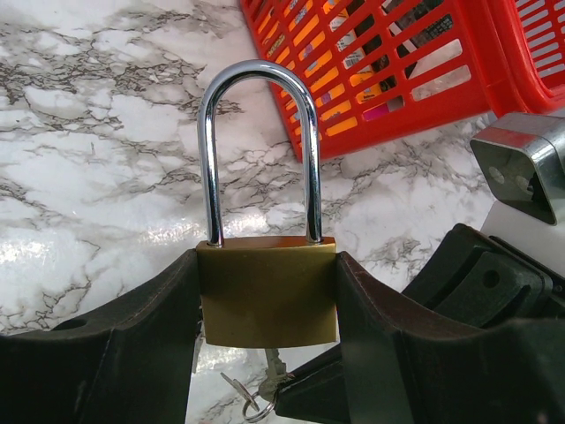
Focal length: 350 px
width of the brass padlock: 4 centimeters
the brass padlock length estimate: 11 centimeters
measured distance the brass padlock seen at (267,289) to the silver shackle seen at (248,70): 8 centimeters
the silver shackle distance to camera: 12 centimeters
